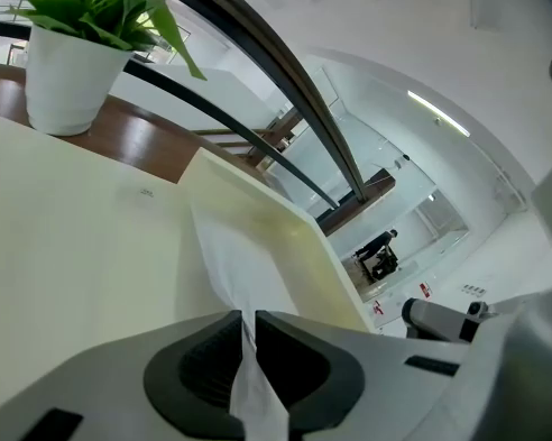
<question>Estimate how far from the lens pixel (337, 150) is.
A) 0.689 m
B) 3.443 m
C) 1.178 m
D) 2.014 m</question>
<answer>A) 0.689 m</answer>
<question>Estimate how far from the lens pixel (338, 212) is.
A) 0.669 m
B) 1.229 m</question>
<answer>B) 1.229 m</answer>
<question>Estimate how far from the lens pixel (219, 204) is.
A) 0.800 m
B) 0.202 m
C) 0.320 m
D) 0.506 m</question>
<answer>B) 0.202 m</answer>
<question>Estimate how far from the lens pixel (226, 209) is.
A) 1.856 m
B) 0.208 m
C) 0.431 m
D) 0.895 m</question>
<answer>B) 0.208 m</answer>
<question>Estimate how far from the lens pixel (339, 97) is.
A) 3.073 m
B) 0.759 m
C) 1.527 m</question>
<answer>A) 3.073 m</answer>
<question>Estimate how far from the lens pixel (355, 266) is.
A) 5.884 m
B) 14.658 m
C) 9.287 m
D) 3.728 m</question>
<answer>D) 3.728 m</answer>
